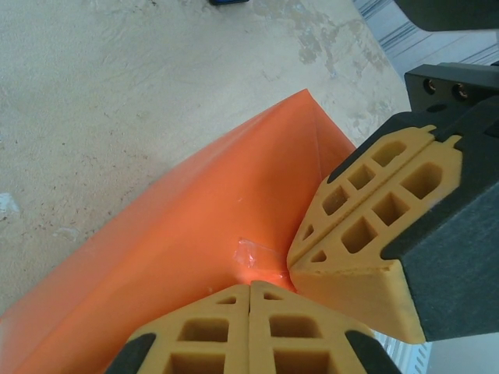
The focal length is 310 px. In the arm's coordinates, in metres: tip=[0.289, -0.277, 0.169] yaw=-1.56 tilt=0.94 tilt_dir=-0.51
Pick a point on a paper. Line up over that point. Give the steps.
Paper: pixel (188, 226)
Where the gripper would land: (126, 288)
Error right in the image ≈ -0.022 m, ignoring height (the point only appears right of the landing spot because of the viewpoint)
Error up in the image ≈ 0.019 m
Image right, in the arm's axes = (cos(yaw), sin(yaw)) = (cos(-1.56), sin(-1.56)) = (0.011, -1.000)
Image up, in the arm's axes = (-sin(yaw), cos(yaw)) = (1.000, 0.011)
Move = error right × image right + error up × image up = -0.022 × (0.011, -1.000) + 0.019 × (1.000, 0.011) = (0.019, 0.022) m
Target = tip + move = (0.289, -0.277) + (0.019, 0.022) = (0.308, -0.255) m
Distance to move = √(0.019² + 0.022²) = 0.029 m
Lined up before moving (within 0.02 m)? 0.029 ≥ 0.02, so no
